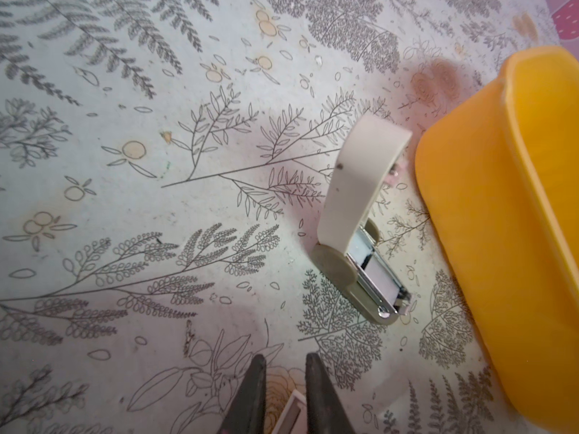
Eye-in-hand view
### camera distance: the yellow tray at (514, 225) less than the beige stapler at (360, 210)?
no

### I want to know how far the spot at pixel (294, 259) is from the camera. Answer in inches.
Roughly 5.1 in.

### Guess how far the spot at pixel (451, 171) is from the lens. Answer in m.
It's about 0.153 m away.

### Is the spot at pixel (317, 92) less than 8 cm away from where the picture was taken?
no

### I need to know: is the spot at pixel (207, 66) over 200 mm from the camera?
no

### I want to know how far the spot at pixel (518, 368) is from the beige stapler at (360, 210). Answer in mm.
169 mm

